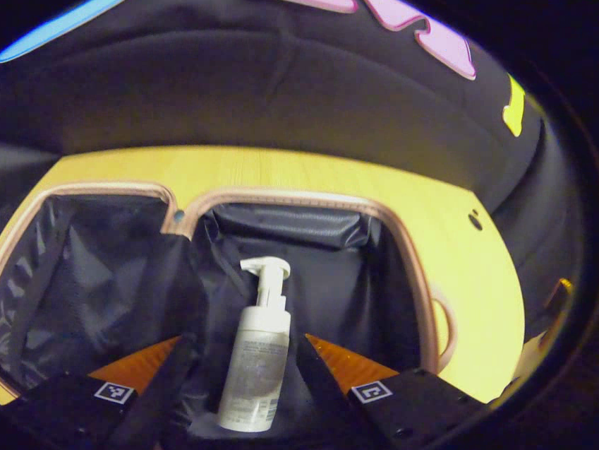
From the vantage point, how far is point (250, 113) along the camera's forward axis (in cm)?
29.6

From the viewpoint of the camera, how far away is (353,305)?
230 mm

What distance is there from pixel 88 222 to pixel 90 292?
0.096 meters

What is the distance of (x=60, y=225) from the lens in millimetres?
161

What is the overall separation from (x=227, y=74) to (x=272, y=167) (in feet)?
0.623

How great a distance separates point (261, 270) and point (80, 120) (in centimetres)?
40.0

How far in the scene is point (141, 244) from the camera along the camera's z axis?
174 millimetres

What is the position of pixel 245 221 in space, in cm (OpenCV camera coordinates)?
(-5.5, -0.4, 23.0)

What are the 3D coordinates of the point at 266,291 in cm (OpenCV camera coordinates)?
(-2.8, 6.6, 19.2)

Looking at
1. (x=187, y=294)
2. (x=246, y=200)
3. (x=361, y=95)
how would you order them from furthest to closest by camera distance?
1. (x=361, y=95)
2. (x=246, y=200)
3. (x=187, y=294)

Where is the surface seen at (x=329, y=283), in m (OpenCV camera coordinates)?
(0.035, 0.071, 0.242)

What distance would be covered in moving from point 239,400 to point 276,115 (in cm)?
38.1

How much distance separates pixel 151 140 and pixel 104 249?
258 mm

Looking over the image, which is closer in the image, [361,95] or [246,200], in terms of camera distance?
[246,200]

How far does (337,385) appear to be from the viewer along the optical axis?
0.080 metres

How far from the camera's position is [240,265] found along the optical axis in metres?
0.222

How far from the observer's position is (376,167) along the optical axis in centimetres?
43.7

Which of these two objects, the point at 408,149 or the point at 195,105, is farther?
the point at 408,149

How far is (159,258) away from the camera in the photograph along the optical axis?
15.8cm

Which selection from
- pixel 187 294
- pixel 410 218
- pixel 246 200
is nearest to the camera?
pixel 187 294

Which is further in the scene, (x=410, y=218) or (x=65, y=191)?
(x=410, y=218)

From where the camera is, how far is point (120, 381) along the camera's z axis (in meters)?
0.052

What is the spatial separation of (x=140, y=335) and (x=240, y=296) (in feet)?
0.357
